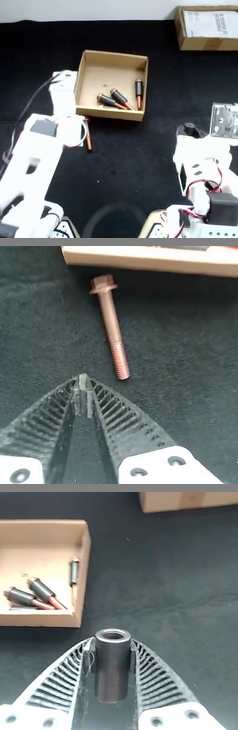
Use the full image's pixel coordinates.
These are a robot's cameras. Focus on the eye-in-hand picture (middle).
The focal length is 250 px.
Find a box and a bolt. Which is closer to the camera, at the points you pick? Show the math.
Box: at (168, 261), depth ≈ 14.3 cm
Bolt: at (110, 326), depth ≈ 16.7 cm
Depths: 14.3 < 16.7
Closer to the camera: box
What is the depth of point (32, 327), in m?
0.174
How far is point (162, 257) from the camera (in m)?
0.137
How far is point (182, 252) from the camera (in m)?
0.138
